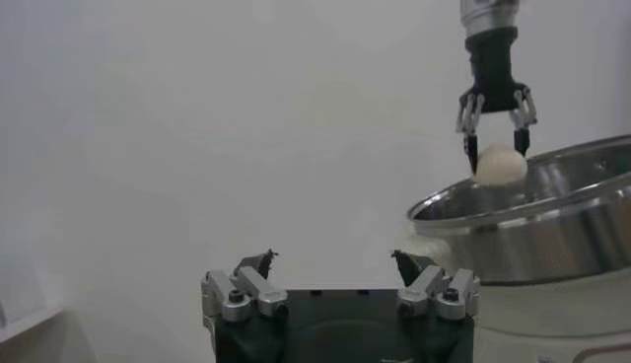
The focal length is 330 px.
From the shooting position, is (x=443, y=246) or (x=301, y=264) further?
(x=301, y=264)

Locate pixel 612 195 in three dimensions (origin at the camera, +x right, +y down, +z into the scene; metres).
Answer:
(0.242, 0.011, 0.263)

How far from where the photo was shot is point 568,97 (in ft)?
2.30

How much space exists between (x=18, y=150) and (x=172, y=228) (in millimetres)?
322

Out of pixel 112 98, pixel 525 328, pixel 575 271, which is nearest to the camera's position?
pixel 575 271

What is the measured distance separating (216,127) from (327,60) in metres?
0.26

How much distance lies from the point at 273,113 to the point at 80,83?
37.3cm

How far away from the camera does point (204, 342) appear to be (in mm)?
668

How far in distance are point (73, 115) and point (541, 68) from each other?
0.97m

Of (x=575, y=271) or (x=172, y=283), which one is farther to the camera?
(x=172, y=283)

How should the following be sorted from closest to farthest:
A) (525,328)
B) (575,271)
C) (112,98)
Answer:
1. (575,271)
2. (525,328)
3. (112,98)

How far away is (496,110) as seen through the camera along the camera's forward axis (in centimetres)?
44.1

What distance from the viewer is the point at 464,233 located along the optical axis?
324 mm

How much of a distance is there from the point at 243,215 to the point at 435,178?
0.41 meters

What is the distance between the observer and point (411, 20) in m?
0.66

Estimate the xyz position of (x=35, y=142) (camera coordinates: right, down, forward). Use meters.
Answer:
(-0.543, -0.077, 0.618)

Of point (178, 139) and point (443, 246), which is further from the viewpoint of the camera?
point (178, 139)

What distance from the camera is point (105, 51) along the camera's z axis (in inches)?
24.22

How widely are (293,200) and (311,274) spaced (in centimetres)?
16.1

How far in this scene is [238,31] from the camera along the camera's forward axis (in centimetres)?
63.4

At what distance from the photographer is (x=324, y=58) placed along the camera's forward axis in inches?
25.73

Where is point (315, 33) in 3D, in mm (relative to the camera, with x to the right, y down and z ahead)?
(-4, -300, 648)

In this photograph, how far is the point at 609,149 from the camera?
0.42 m
